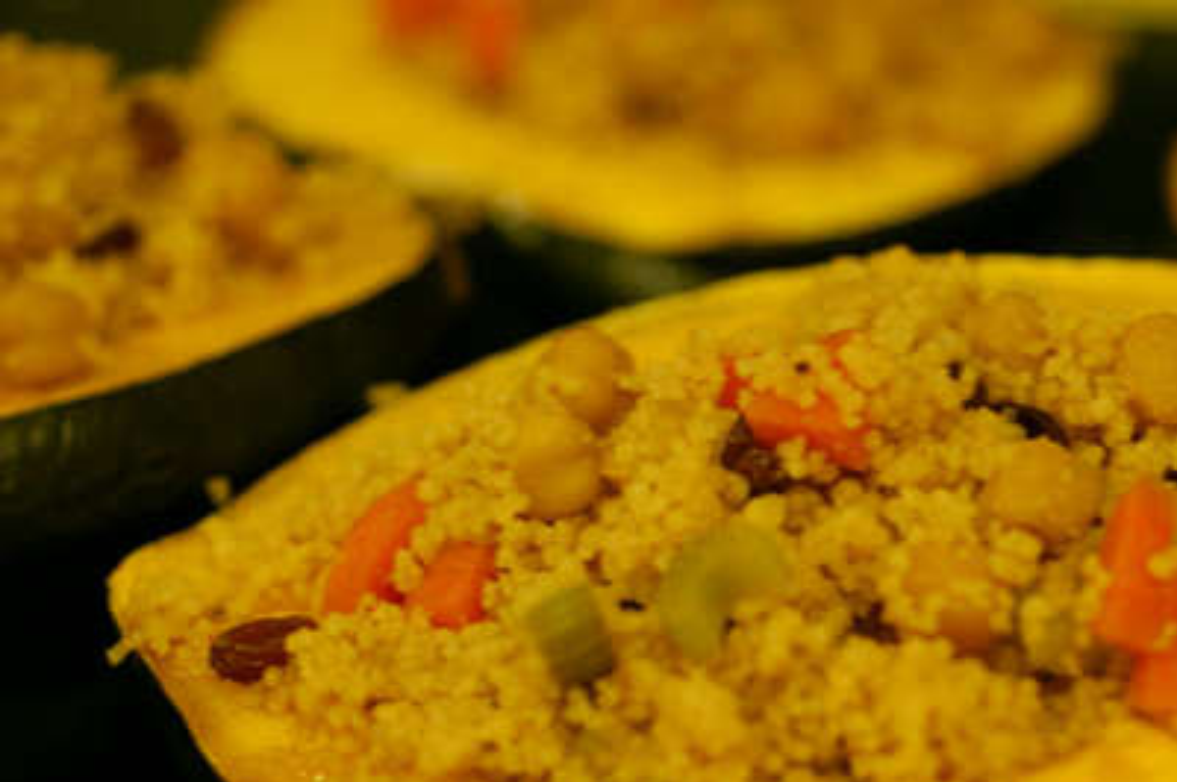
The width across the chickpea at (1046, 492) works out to ten millimetres.
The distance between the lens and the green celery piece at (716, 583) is two hundred seventy-seven millimetres.
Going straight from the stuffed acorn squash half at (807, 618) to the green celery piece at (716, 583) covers ten millimetres.
